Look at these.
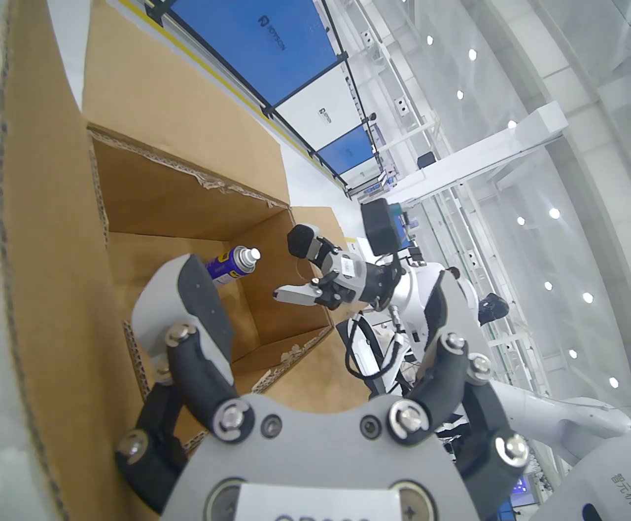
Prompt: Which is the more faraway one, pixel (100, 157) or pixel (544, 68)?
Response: Pixel (544, 68).

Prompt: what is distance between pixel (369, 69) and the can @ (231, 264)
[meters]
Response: About 6.67m.

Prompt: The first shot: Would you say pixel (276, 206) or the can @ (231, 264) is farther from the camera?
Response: Pixel (276, 206).

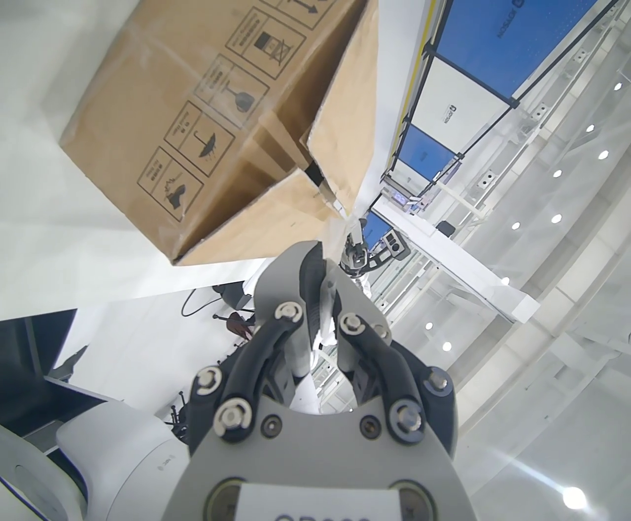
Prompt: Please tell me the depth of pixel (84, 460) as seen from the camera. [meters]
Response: About 0.38m.

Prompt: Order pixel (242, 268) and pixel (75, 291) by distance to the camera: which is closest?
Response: Pixel (75, 291).

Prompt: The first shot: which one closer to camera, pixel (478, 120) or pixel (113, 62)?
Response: Pixel (113, 62).

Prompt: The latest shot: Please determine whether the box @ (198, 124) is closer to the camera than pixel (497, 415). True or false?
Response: True.

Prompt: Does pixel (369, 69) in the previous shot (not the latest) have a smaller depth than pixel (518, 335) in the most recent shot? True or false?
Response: False.

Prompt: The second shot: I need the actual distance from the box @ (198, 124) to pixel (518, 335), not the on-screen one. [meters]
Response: About 5.50m.

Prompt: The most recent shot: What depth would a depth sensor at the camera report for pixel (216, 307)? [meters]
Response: About 2.68m.

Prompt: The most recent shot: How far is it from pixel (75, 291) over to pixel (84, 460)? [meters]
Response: About 0.35m.

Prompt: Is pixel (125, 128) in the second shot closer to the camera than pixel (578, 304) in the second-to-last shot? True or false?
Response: True.

